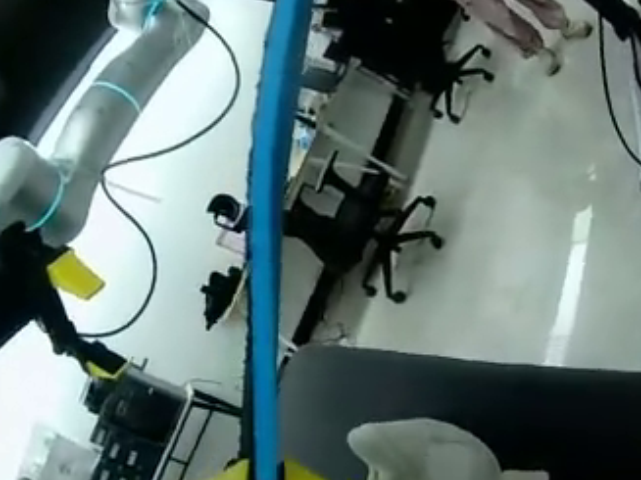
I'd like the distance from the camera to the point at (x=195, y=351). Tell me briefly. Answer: The point at (x=195, y=351) sits about 2.89m away.
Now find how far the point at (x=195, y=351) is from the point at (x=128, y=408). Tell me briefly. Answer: About 0.71m, straight-line.
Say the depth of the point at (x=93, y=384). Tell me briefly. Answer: About 2.33m.
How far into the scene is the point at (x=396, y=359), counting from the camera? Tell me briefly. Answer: It's about 0.45m away.
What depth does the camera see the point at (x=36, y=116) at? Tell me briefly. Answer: It's about 2.66m away.
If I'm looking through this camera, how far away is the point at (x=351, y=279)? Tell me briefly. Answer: Estimated at 3.00m.
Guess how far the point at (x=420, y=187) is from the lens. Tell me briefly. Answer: I'd say 2.68m.
